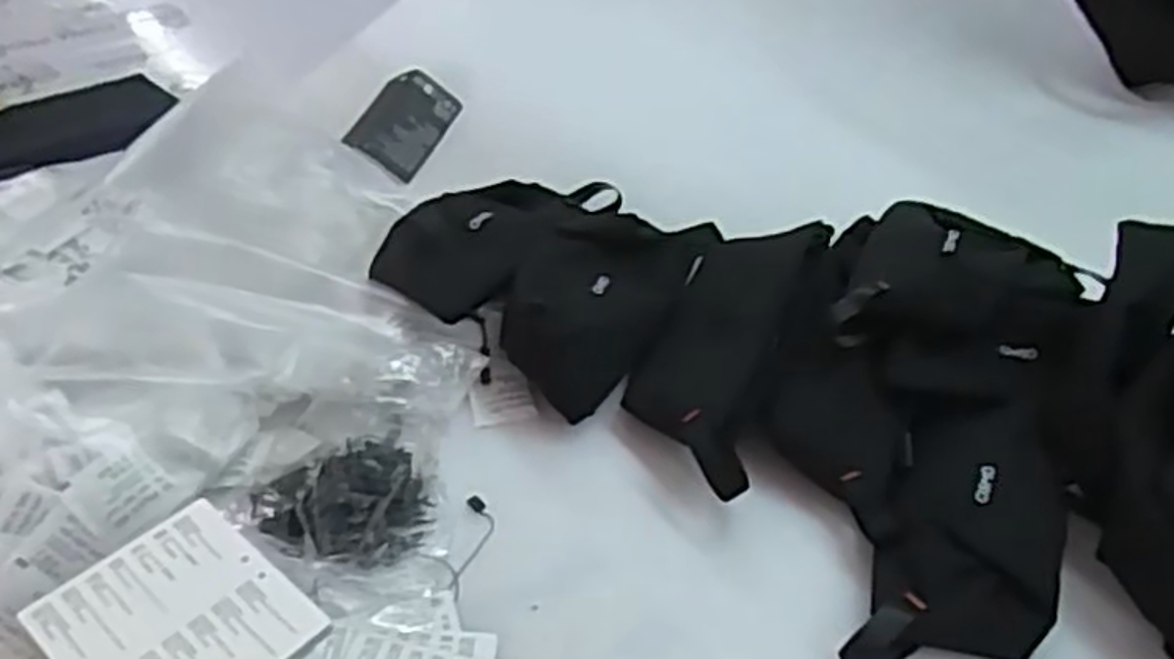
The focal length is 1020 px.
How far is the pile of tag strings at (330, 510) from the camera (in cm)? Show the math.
Edge pixels: (251, 503), (433, 503)
True size ≈ 9.8 cm
Size in pixels = 433 − 251 = 182 px
Distance = focal length × true size / size in pixels = 1020 × 9.8 / 182 = 54.9 cm
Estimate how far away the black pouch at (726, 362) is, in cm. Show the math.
Edge pixels: (816, 222), (723, 501)
True size ≈ 19.1 cm
Size in pixels = √((816 − 723)² + (501 − 222)²) = 294 px
Distance = focal length × true size / size in pixels = 1020 × 19.1 / 294 = 66.3 cm
